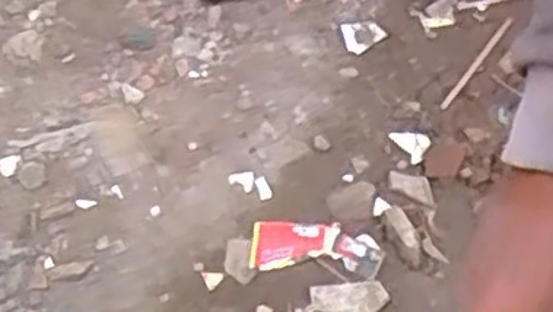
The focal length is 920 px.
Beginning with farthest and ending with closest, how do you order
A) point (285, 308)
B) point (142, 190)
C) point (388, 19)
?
1. point (388, 19)
2. point (142, 190)
3. point (285, 308)

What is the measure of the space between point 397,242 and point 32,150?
26.27 inches

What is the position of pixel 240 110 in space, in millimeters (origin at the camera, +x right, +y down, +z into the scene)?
(-66, -83, 1672)

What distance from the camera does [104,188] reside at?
1588 millimetres

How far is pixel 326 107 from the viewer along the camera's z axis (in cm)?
165.5

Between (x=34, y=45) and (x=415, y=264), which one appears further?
(x=34, y=45)

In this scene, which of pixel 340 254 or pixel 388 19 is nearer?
pixel 340 254

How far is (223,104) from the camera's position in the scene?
5.533 feet

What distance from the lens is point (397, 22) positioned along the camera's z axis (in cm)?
177.2

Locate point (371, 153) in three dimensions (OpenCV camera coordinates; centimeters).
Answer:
(16.4, -0.4, 159.9)

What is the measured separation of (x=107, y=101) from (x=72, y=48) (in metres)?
0.153

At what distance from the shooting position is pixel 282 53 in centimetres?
173.3

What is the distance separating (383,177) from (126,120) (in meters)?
0.474

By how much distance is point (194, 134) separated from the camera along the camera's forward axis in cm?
164.7

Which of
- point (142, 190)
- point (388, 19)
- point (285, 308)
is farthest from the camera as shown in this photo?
point (388, 19)

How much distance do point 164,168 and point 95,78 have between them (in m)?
0.256

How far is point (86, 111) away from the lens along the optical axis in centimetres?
168.6

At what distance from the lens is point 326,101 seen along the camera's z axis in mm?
1665

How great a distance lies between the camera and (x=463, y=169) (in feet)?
5.184

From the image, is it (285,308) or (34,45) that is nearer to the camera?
(285,308)

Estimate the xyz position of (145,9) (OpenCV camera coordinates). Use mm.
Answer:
(-260, -290, 1821)

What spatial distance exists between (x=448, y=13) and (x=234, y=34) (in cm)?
41.4

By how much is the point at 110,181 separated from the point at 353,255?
44.4 cm
